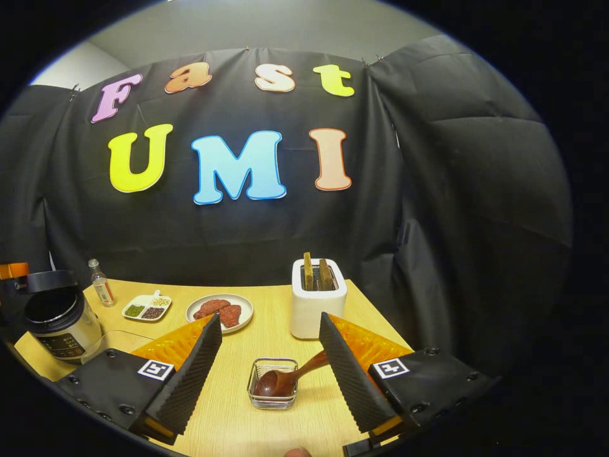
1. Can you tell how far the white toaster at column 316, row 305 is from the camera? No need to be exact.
The depth is 16 inches.
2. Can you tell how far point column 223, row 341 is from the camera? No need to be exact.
The depth is 16 inches.
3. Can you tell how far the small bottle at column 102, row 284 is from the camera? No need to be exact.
The depth is 16 inches.
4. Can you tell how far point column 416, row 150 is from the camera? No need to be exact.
The depth is 30 inches.
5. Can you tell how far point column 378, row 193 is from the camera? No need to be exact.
The depth is 36 inches.
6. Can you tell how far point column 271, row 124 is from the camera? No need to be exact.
The depth is 30 inches.
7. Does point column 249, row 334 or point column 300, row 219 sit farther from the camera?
Point column 300, row 219 is the farther one.
